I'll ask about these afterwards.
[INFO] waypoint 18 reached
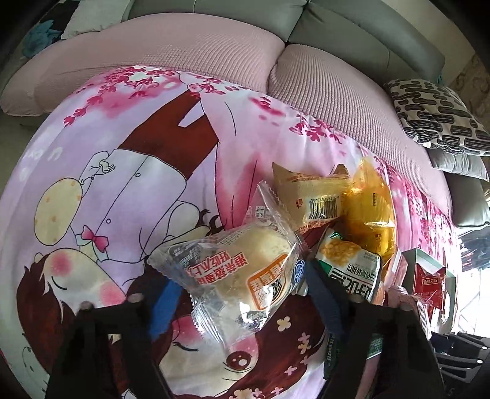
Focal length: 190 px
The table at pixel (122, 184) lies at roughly 13 centimetres from the camera.
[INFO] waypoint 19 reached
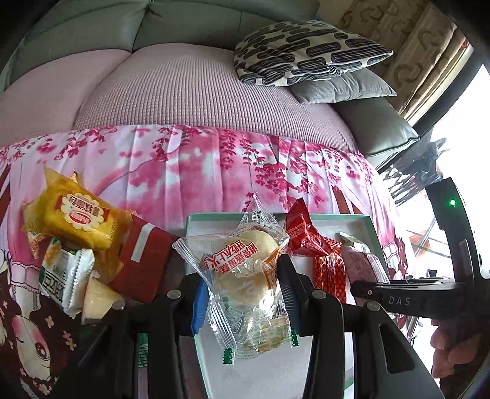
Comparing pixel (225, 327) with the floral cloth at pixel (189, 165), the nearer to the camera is pixel (225, 327).
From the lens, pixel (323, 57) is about 31 centimetres away.
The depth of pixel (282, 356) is 16 centimetres.
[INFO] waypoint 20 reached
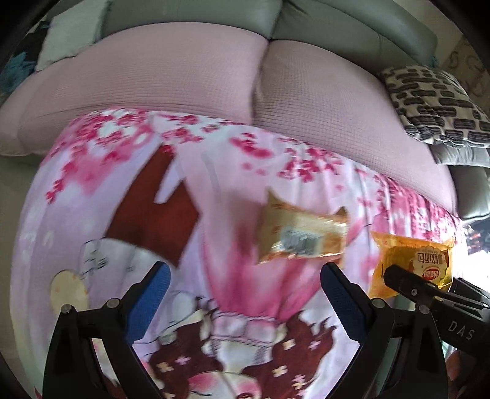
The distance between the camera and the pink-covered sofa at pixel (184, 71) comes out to 26 centimetres.
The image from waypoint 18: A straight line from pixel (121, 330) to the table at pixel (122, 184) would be 12 centimetres long.
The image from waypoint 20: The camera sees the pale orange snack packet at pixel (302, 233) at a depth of 15 centimetres.
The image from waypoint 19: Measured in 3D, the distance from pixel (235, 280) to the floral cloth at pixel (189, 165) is 16 centimetres.
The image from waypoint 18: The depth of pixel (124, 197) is 13 centimetres.
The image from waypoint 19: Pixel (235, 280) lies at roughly 12 centimetres from the camera.
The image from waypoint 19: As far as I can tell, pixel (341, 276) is 20 centimetres from the camera.
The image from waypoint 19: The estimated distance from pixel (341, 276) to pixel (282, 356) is 12 centimetres.
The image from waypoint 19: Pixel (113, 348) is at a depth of 4 centimetres.
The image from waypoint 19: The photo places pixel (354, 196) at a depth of 34 centimetres.
